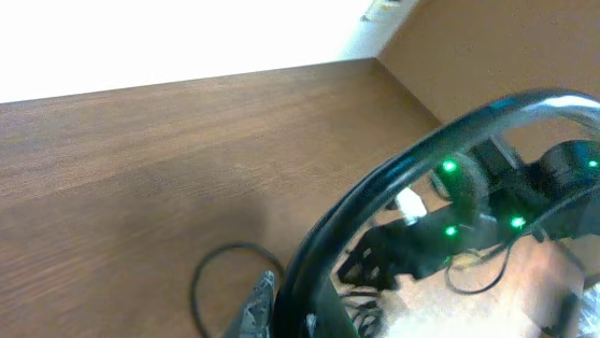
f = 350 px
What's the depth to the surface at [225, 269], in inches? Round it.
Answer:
~17 in.
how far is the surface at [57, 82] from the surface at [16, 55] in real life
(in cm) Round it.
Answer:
~6 cm.
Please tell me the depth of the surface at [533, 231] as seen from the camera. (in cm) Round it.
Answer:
~32 cm.
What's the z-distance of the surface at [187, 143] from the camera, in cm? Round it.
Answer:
~53 cm.
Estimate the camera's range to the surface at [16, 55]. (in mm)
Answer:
~403 mm.
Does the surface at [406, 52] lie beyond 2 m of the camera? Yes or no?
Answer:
No.
